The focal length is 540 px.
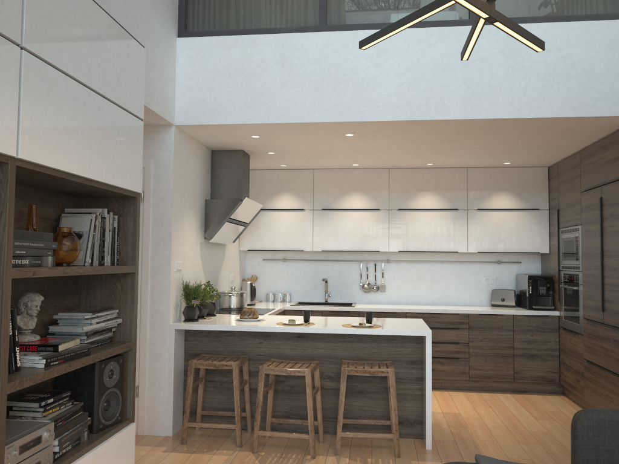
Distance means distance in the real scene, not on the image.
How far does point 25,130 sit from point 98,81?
589mm

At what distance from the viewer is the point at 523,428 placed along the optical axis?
4.36m

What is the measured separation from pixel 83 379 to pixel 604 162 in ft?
13.7

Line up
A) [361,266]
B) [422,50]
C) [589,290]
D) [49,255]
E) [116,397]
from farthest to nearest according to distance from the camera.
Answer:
[361,266]
[589,290]
[422,50]
[116,397]
[49,255]

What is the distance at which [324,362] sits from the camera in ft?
13.8

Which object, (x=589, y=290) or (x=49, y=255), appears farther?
(x=589, y=290)

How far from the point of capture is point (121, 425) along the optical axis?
2.65m

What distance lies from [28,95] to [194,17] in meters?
2.69

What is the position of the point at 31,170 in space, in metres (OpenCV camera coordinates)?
(-1.02, -0.23, 1.96)

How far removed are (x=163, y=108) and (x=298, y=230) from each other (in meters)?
2.53

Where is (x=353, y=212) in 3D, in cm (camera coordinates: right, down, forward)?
(50, -22, 609)

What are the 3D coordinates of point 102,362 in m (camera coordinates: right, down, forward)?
(-0.99, 0.62, 2.56)

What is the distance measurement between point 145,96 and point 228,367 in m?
2.00

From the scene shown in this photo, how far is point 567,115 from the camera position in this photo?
385 centimetres

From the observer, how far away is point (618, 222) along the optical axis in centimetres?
417

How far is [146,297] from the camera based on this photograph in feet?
13.6

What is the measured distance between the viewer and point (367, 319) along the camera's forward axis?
4163 mm

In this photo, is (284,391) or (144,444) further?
(284,391)

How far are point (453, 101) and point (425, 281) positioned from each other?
2789mm

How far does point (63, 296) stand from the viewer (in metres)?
2.69

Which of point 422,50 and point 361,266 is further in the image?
point 361,266

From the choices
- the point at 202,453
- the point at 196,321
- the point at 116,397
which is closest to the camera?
the point at 116,397

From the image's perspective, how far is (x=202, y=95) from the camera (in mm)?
4196
